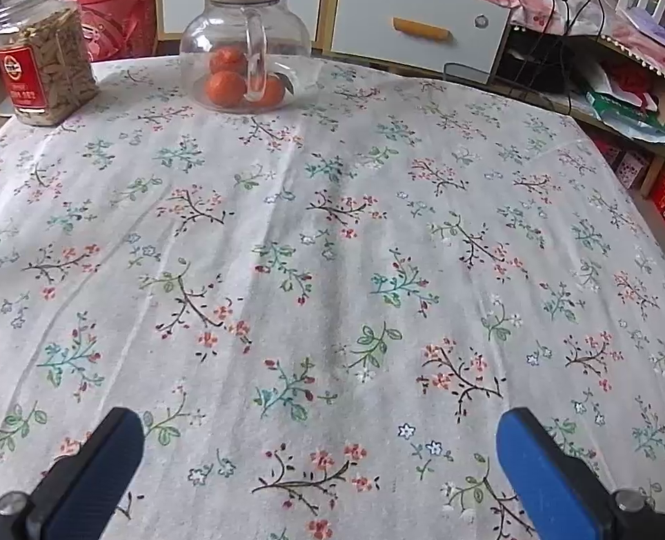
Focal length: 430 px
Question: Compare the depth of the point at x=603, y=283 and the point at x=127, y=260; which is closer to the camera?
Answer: point at x=127, y=260

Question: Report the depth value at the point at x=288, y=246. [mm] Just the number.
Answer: 286

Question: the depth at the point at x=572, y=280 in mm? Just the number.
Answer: 312

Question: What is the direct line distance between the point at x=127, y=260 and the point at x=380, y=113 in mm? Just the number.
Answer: 304

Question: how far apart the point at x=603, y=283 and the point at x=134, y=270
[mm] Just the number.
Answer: 371

